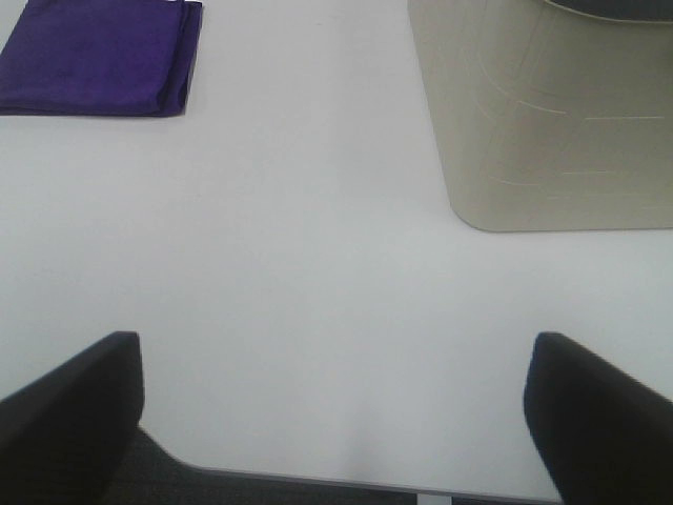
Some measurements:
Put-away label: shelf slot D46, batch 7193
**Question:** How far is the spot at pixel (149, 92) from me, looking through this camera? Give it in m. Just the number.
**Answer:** 0.450

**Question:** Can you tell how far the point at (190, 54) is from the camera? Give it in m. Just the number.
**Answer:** 0.494

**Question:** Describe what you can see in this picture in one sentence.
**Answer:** A folded purple cloth and a beige, round-cornered container sit on a white tabletop, with two dark gripper fingers showing at the lower edges.

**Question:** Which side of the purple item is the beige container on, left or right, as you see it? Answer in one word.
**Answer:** Right

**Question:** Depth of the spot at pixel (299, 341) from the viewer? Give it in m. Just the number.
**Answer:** 0.350

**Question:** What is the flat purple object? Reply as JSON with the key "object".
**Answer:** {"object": "folded cloth"}

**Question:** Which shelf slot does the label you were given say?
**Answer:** Slot D46

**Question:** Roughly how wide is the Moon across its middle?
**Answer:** About 3,474 km

